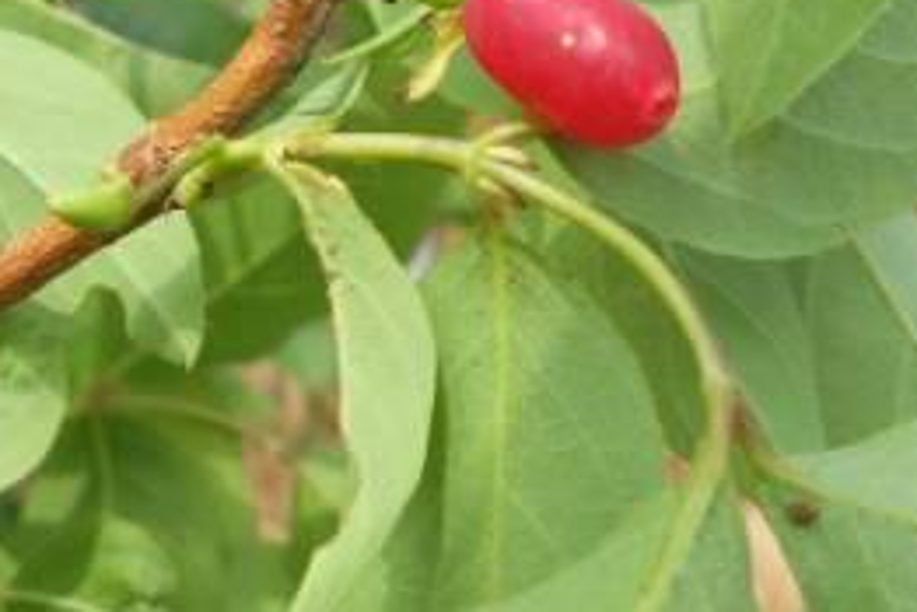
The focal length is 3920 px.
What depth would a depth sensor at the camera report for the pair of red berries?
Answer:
8.7 in
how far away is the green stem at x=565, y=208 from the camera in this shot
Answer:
8.8 in
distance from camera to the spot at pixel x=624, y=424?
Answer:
8.9 in
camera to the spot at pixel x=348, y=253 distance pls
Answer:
8.7 in
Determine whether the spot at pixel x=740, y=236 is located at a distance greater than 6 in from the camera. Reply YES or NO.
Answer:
YES
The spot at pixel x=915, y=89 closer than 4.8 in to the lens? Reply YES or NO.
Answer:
NO
